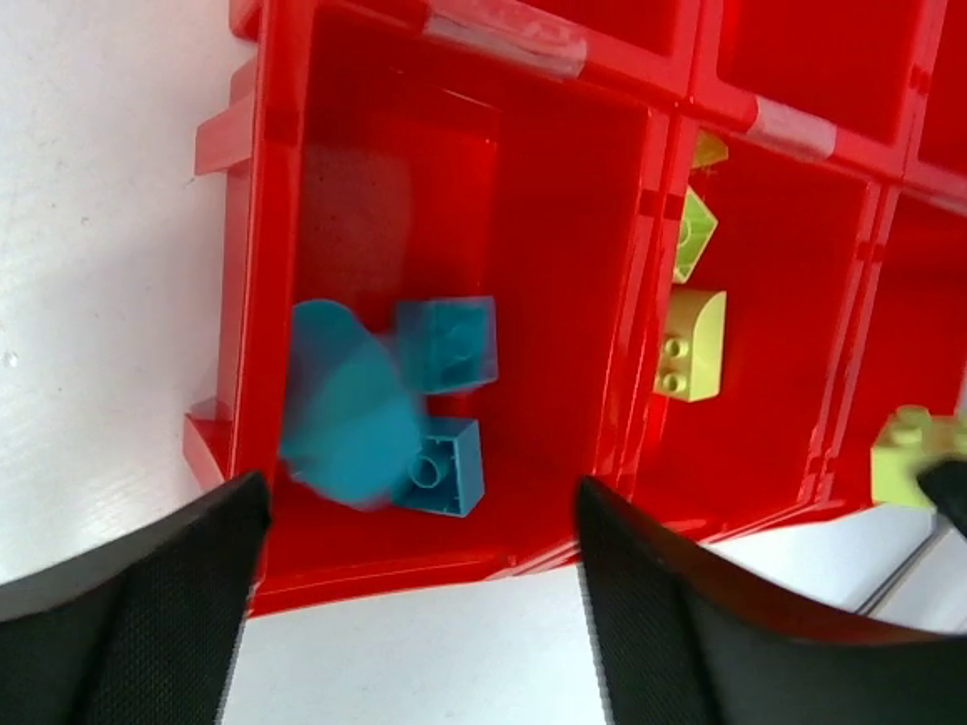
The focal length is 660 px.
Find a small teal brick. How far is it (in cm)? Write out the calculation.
Location: (443, 485)
Edge pixels: (436, 511), (449, 419)
Apparent size = √((449 − 436)² + (511 − 419)²) = 93 px
Actual size ≈ 3.4 cm
Depth = focal length × actual size ÷ apparent size = 660 × 3.4 ÷ 93 = 24.1 cm
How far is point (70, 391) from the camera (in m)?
0.198
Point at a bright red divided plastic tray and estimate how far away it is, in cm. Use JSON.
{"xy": [410, 149], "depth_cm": 23.3}
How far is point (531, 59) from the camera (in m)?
0.159
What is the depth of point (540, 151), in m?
0.222
